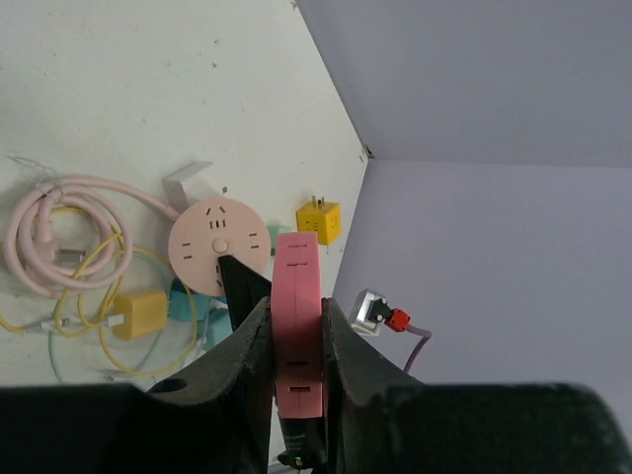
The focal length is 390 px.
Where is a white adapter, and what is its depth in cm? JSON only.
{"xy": [192, 185], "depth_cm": 40.5}
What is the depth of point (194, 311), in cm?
43.4
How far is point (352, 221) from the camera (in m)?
0.980
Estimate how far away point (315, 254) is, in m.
0.147
